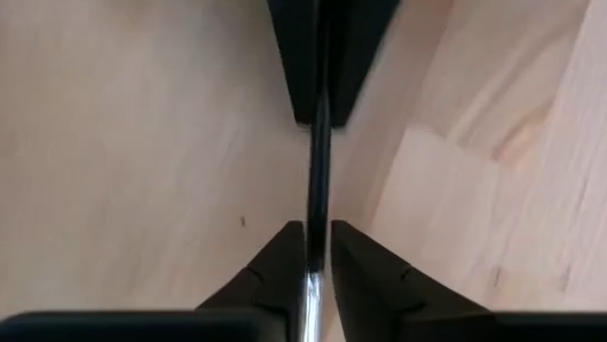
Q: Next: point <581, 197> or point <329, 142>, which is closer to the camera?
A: point <329, 142>
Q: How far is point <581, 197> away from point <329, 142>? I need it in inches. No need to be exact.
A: 4
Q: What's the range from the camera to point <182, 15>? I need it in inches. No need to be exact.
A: 5
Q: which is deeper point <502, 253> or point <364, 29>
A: point <502, 253>
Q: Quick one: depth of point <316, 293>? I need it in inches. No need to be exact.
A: 4
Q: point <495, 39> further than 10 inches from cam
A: No
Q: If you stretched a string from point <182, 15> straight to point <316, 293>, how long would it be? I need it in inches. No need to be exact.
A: 4
